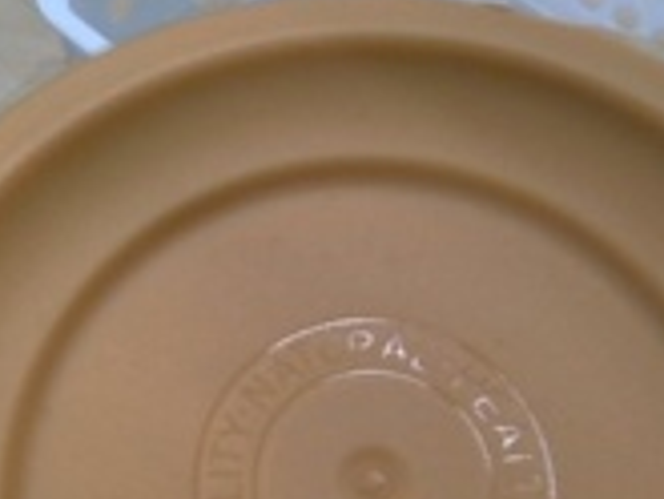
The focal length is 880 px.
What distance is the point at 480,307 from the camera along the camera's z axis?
0.260 ft

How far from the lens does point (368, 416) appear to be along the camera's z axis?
0.245 feet

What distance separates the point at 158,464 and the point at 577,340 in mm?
38

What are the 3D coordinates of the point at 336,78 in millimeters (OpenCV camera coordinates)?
(0, -15, 82)

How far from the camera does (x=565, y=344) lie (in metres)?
0.078

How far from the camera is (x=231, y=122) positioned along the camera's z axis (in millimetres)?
81

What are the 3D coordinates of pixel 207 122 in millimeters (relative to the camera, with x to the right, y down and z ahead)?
(-11, -11, 80)

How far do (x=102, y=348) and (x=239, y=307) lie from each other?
0.041 feet

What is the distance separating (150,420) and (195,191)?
0.021 meters

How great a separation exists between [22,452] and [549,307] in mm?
47

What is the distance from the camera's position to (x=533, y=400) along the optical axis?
3.00 inches

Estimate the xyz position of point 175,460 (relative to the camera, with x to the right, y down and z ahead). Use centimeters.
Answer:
(-1.3, 1.8, 7.1)

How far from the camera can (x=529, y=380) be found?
0.077 meters

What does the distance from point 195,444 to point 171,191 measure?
0.075ft

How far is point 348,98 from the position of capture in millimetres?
82

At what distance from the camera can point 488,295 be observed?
0.080m

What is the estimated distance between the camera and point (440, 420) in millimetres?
75

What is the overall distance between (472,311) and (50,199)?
3.9 cm
